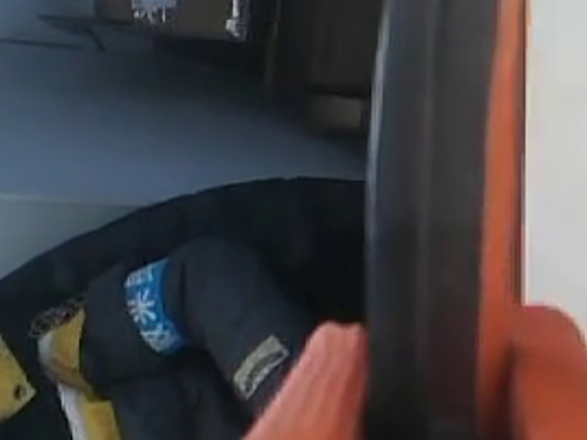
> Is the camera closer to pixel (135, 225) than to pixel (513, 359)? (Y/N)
N.
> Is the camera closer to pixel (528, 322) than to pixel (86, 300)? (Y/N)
Y.
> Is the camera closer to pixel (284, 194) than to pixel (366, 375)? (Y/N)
N.
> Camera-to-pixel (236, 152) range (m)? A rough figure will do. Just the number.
1.7
